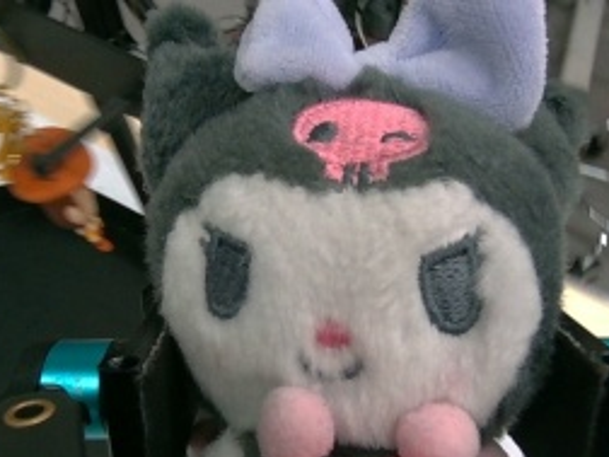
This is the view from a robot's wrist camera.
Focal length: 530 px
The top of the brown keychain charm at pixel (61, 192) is one hundred thirty-five millimetres above the tabletop.
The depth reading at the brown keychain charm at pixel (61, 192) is two hundred twenty-two millimetres.
